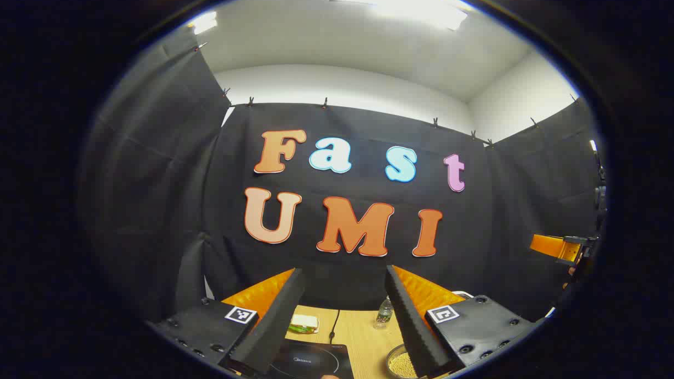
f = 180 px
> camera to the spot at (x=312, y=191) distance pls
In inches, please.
35.1 in
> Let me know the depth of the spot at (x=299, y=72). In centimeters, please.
153.9 cm
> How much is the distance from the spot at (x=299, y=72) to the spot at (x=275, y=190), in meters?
1.630 m
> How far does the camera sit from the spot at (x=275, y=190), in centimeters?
89.5 cm
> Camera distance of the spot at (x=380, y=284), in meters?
0.794 m
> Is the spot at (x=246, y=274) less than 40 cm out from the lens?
no
